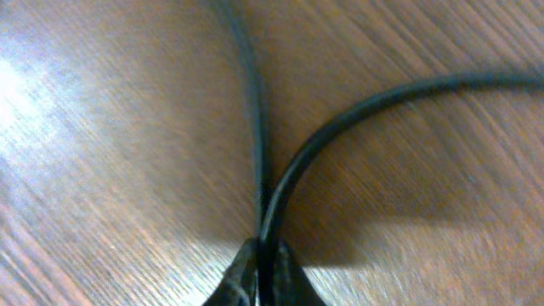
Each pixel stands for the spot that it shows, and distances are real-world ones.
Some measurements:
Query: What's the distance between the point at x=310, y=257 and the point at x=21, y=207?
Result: 4 inches.
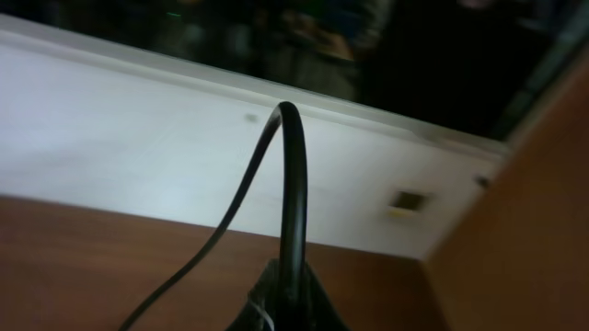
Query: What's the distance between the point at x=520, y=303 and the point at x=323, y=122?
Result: 21 inches.
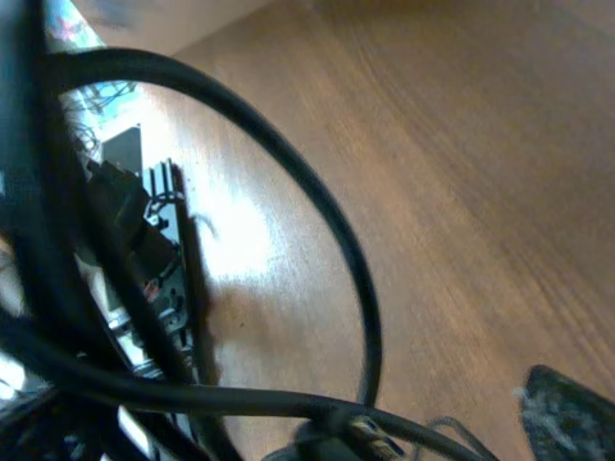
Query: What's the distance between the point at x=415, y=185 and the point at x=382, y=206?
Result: 2 inches.
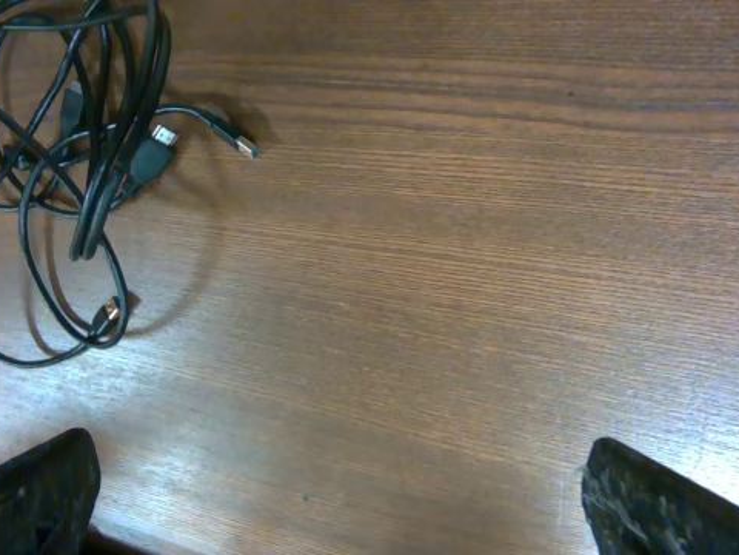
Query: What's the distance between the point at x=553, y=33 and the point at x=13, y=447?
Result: 19 inches.
